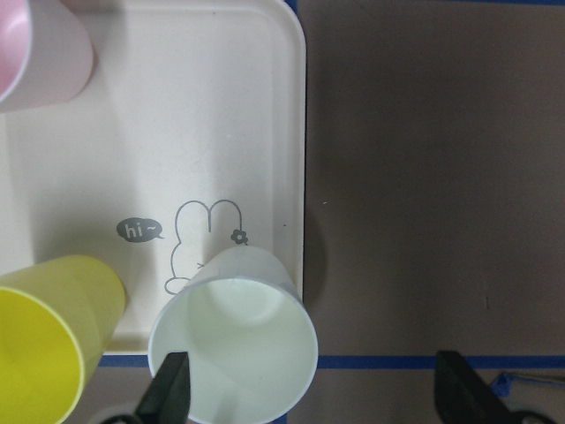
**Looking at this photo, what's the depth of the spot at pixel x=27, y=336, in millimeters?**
233 mm

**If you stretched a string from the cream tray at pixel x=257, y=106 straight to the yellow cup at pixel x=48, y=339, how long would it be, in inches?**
7.2 in

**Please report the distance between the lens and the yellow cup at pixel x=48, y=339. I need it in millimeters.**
237 mm

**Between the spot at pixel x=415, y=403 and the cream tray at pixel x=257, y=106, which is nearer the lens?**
the cream tray at pixel x=257, y=106

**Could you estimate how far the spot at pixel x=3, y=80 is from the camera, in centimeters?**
22.8 cm

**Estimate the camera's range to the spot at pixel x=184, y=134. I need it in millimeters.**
249 mm

